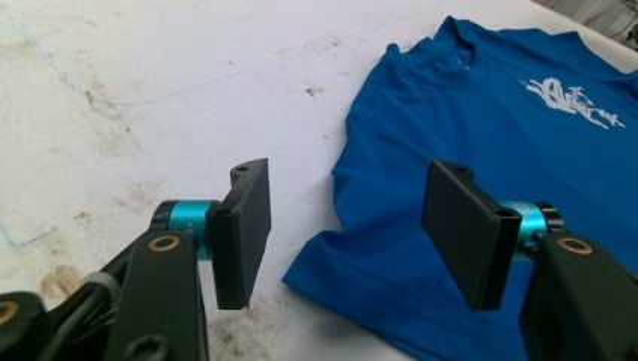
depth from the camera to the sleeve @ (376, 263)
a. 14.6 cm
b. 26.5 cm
a
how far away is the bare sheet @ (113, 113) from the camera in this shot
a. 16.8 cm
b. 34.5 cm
a
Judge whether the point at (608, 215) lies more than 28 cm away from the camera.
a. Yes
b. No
b
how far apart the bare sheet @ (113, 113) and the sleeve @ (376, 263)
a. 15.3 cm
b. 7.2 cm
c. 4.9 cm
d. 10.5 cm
a
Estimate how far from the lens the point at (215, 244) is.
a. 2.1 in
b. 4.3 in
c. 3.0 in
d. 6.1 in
c
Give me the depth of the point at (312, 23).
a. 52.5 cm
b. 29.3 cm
b
